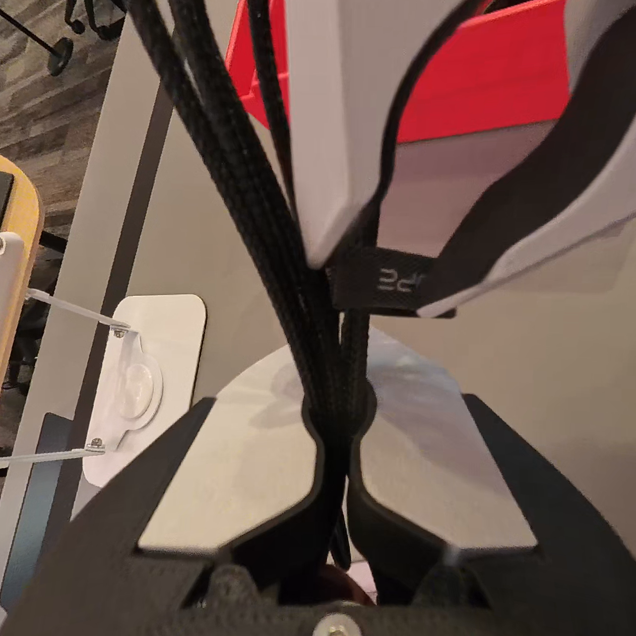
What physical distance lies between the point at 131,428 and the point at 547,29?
480 millimetres

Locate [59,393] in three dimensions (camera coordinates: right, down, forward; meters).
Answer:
(-0.348, 0.107, 0.563)

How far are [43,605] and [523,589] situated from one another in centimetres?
6.7

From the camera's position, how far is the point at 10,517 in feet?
1.825

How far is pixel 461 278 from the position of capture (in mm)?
68

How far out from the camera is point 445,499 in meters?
0.066

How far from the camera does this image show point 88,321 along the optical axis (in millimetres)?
565

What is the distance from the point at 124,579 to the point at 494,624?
0.051 metres

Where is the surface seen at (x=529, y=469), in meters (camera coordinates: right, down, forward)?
(0.039, 0.029, 0.071)

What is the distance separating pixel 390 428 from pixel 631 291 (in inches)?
9.35

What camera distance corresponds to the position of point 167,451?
0.079 m

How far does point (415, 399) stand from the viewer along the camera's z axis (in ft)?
0.294

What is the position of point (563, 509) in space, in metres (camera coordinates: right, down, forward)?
(0.042, 0.033, 0.063)

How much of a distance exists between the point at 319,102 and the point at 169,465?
6.6cm

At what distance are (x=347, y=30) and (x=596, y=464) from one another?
265 millimetres

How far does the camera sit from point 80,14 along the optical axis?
2840 millimetres

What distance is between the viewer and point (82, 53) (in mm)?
2694

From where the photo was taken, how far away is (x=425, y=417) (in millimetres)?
84
